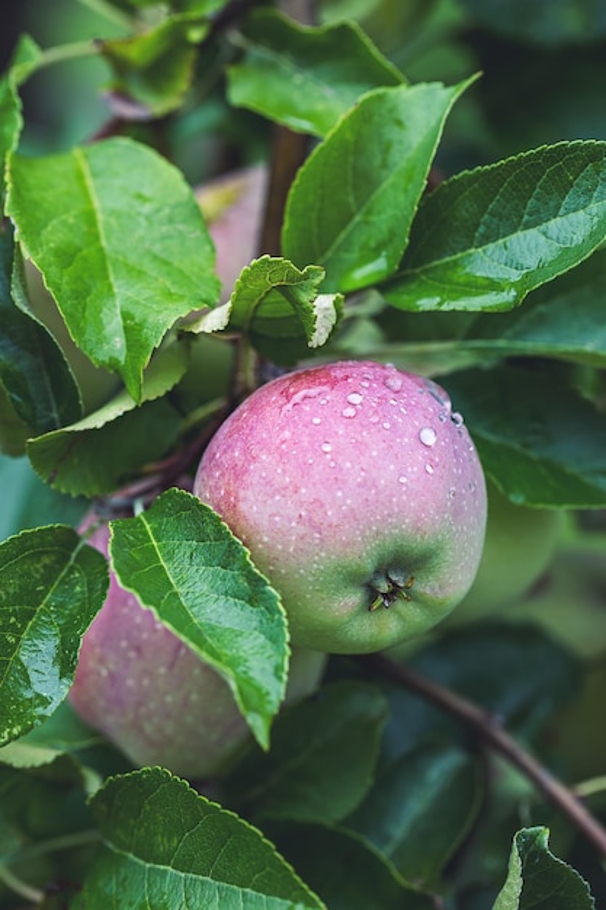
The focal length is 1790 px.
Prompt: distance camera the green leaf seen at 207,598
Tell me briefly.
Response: 42.1cm or so.

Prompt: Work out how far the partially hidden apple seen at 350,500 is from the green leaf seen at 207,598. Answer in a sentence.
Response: They're about 4.1cm apart.

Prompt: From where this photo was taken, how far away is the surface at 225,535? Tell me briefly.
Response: Depth: 42.6cm.

